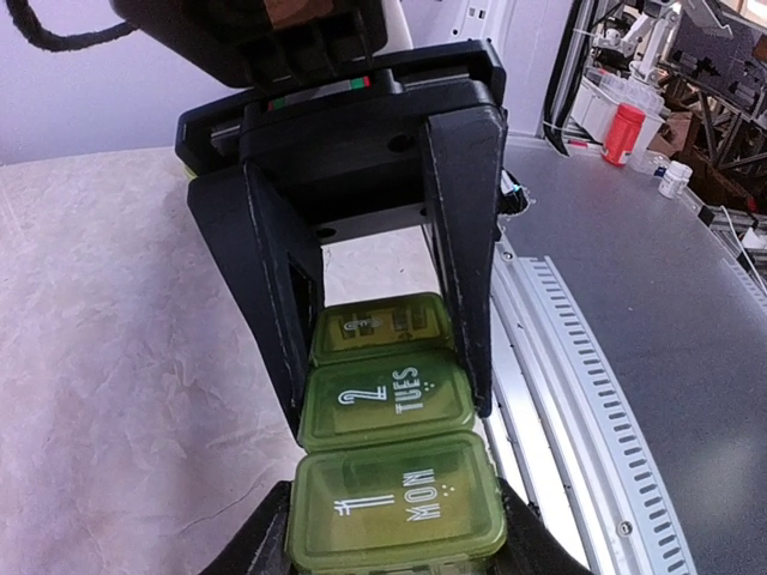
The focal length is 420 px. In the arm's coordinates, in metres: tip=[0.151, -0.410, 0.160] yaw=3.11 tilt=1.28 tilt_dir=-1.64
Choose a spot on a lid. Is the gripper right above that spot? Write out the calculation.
Lid: at (400, 506)
Spot straight below the gripper: (390, 497)
Offset right in the picture: about -0.001 m
Offset up in the picture: about -0.010 m
Picture right, in the arm's axes = (cos(yaw), sin(yaw)) = (cos(3.11), sin(3.11)) = (-1.000, 0.032)
Picture up, in the arm's axes = (-sin(yaw), cos(yaw)) = (-0.032, -1.000)
Move = offset right * picture right + offset up * picture up = -0.001 * (-1.000, 0.032) + (-0.010) * (-0.032, -1.000) = (0.001, 0.010) m
Target = tip + move = (0.151, -0.410) + (0.001, 0.010) = (0.152, -0.400) m
Distance to move = sqrt(0.001^2 + 0.010^2) = 0.010 m
Lined up (within 0.02 m)? 0.010 < 0.02, so yes
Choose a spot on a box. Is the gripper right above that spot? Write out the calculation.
Box: at (405, 324)
Spot straight below the gripper: (390, 497)
Offset right in the picture: about 0.004 m
Offset up in the picture: about 0.043 m
Picture right, in the arm's axes = (cos(yaw), sin(yaw)) = (cos(3.11), sin(3.11)) = (-1.000, 0.032)
Picture up, in the arm's axes = (-sin(yaw), cos(yaw)) = (-0.032, -1.000)
Move = offset right * picture right + offset up * picture up = 0.004 * (-1.000, 0.032) + 0.043 * (-0.032, -1.000) = (-0.005, -0.043) m
Target = tip + move = (0.151, -0.410) + (-0.005, -0.043) = (0.146, -0.453) m
Distance to move = sqrt((-0.005)^2 + (-0.043)^2) = 0.043 m
Lined up (within 0.02 m)? 0.043 >= 0.02, so no
